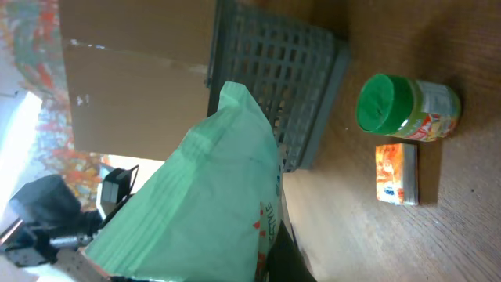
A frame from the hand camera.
To reach the horizontal middle of the picture, the green lid must slide left.
Seen from the camera, the offset of the green lid at (x=385, y=105) from the round green-lidded jar at (x=408, y=108) is 0.018 metres left, 0.005 metres up and 0.010 metres forward.
